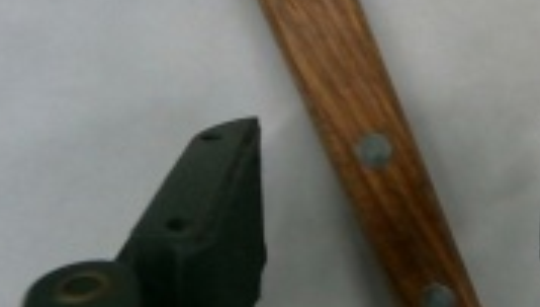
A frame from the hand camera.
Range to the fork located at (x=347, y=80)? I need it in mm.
107 mm
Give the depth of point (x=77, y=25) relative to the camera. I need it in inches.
4.8 in
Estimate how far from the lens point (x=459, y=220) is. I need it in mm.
118 mm
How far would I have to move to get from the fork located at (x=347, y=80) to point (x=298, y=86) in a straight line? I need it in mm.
8 mm
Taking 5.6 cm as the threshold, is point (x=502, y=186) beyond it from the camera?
yes
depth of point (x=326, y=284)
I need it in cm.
12.1 cm
